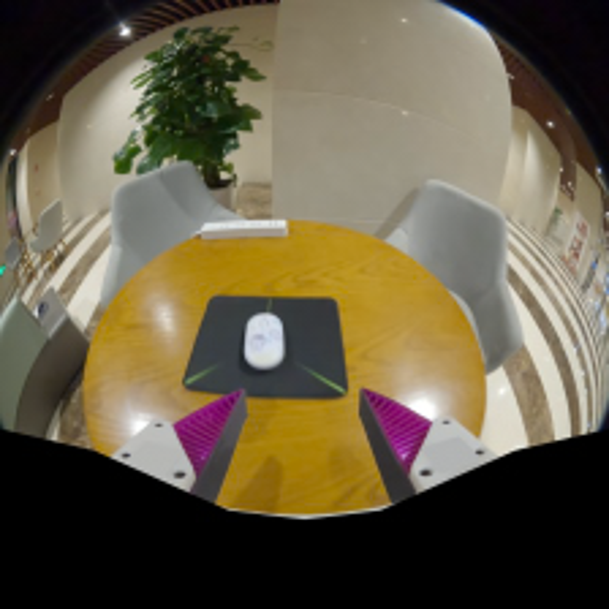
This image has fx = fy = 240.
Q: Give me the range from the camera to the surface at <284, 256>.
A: Somewhere near 55.0 cm.
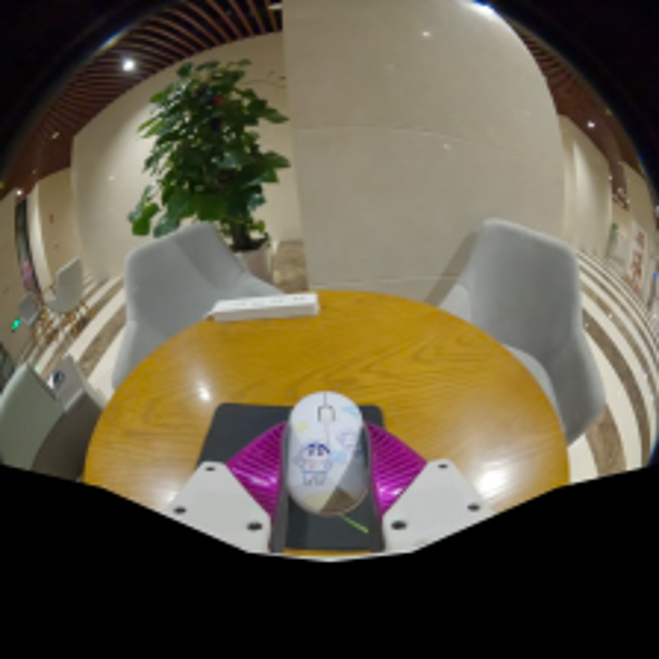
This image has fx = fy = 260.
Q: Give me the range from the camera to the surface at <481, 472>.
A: Somewhere near 24.0 cm.
